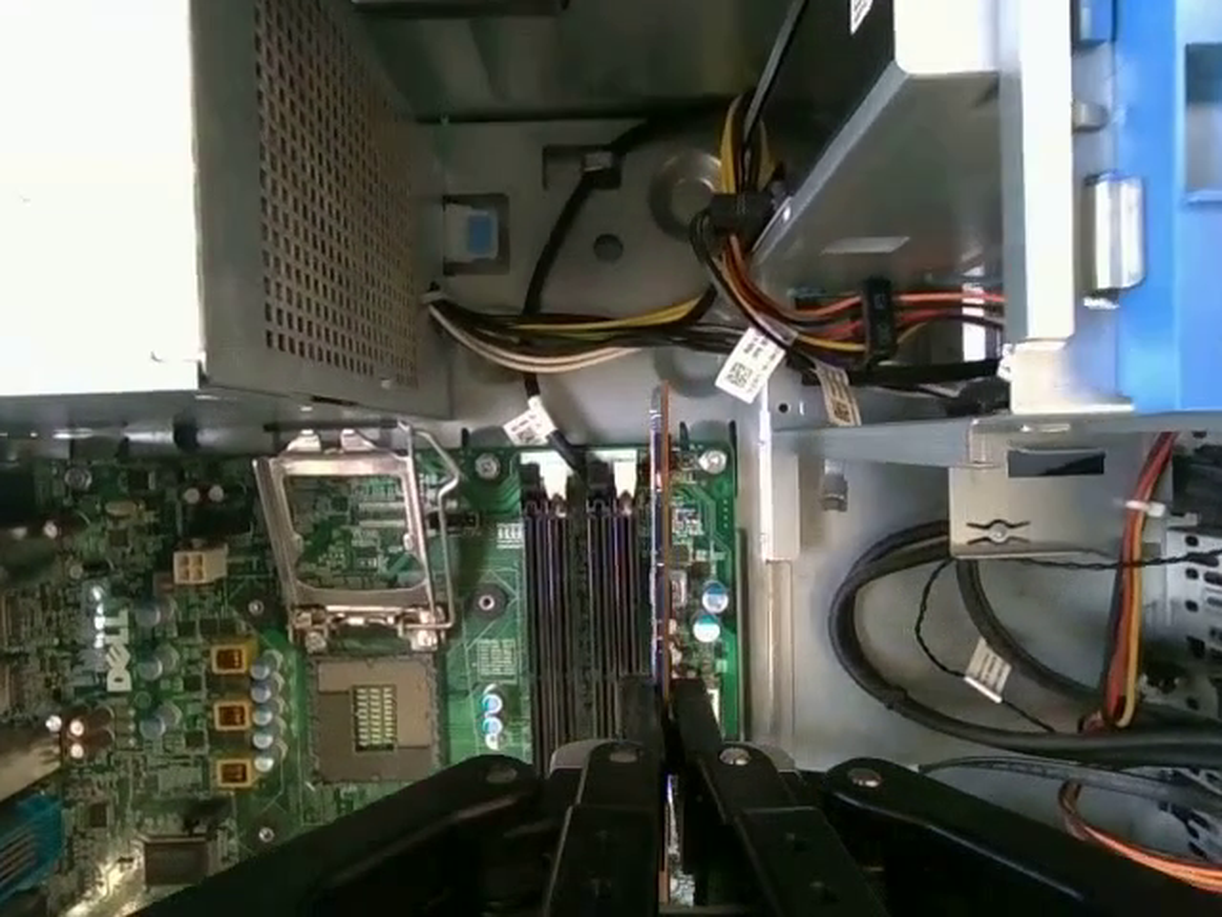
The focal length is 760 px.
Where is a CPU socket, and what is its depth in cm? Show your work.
Pixel: (373, 717)
Opposite edges: (316, 720), (436, 720)
Size in the image = 436 - 316 = 120 px
Real size ~ 3.9 cm
Distance from the camera = focal length * real size / size in the image = 760 * 3.9 / 120 = 24.7 cm
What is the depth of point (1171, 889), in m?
0.078
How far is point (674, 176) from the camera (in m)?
0.248
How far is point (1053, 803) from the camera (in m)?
0.248
